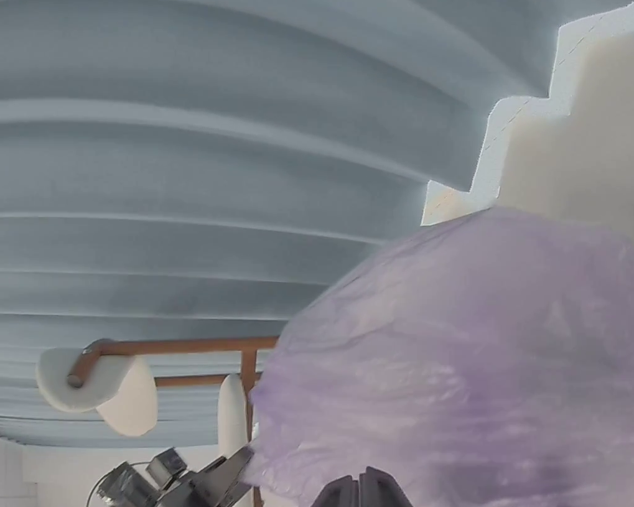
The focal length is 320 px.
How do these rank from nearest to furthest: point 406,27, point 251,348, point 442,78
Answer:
point 406,27 < point 442,78 < point 251,348

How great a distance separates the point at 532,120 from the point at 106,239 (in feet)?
2.60

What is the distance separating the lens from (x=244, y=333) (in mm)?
907

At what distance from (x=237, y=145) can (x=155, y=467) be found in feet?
1.53

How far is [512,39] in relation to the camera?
1.115 feet

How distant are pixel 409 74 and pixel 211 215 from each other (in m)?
0.37

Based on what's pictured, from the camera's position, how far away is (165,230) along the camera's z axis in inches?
24.27

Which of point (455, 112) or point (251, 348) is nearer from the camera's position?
point (455, 112)

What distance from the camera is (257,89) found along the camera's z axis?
394mm

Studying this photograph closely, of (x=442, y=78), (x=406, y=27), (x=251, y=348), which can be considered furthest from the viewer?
(x=251, y=348)

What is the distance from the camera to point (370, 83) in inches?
17.03

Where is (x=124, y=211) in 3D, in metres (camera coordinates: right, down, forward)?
(-0.307, -0.075, 0.489)

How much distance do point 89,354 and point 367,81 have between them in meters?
0.62

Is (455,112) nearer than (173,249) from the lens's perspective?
Yes

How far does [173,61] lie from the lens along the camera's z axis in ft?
1.18

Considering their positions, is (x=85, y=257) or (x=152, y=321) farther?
(x=152, y=321)

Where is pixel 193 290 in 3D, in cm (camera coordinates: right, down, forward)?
(-31.0, 8.5, 78.5)

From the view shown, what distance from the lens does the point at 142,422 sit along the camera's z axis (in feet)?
2.34

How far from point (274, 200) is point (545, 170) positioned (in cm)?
44.1

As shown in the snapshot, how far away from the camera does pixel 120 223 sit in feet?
1.92

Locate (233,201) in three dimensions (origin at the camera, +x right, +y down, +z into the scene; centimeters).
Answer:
(-13.8, -8.7, 53.5)

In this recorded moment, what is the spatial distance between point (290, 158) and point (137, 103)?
26.0 cm

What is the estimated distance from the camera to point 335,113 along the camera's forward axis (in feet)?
1.41
